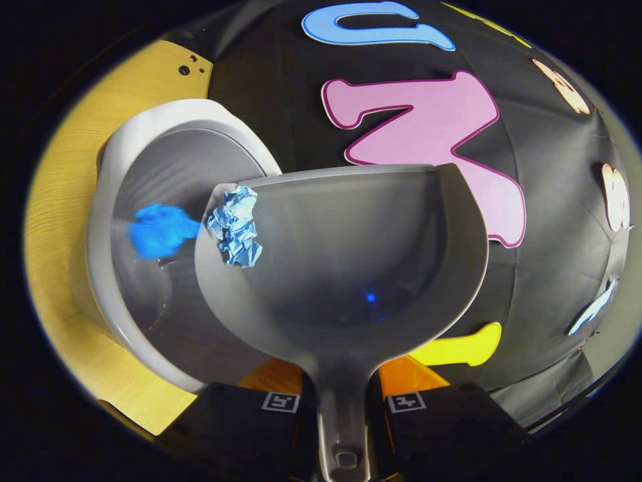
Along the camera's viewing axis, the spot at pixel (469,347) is 12.1 in out.
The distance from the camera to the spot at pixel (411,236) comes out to 5.8 in.
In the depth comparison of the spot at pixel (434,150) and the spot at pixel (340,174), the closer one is the spot at pixel (340,174).
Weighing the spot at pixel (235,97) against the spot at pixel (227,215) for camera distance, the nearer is the spot at pixel (227,215).
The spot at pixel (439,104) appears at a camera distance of 9.2 in.
